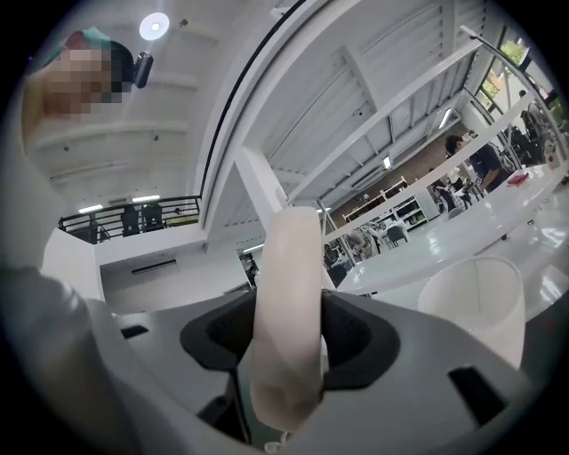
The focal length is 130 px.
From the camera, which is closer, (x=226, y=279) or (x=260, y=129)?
(x=260, y=129)

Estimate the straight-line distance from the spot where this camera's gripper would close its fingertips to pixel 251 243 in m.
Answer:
5.440

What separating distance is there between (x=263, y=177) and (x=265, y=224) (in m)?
0.440

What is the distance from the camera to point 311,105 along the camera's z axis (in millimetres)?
1331

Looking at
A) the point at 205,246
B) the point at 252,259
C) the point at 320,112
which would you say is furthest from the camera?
the point at 252,259

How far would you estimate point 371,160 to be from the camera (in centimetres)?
105.2

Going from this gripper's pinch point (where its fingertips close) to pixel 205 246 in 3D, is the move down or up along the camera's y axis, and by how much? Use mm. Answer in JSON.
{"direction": "down", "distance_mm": 596}

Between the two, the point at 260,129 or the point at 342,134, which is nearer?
the point at 260,129

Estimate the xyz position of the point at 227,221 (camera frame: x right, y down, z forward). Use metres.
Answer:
(-1.488, -0.097, 3.128)

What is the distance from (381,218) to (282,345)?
591.1 centimetres

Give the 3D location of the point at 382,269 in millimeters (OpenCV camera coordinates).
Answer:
(705, 328, 853)

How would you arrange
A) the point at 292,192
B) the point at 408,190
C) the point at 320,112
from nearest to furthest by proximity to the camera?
the point at 408,190, the point at 292,192, the point at 320,112

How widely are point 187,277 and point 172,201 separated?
2197mm

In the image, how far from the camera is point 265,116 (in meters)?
1.039

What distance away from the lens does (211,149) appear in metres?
2.300

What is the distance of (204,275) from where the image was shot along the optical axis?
3.566 m

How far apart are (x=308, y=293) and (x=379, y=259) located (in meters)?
1.333

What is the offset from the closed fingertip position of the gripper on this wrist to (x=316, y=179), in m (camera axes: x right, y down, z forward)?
(0.222, -0.392, 0.847)

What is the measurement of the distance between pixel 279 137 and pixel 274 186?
0.949 meters

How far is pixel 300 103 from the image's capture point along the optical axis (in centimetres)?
127.2

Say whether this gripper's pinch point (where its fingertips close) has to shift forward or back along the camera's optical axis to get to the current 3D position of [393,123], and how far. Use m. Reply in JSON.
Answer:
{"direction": "forward", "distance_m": 0.530}

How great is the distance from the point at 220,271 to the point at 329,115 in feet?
15.607

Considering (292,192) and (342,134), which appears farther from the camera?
(342,134)

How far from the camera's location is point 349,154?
0.805 metres

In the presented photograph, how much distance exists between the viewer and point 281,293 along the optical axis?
80mm

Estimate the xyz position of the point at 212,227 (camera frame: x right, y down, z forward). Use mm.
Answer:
(-1604, 48, 2624)

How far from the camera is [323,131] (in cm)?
187.4
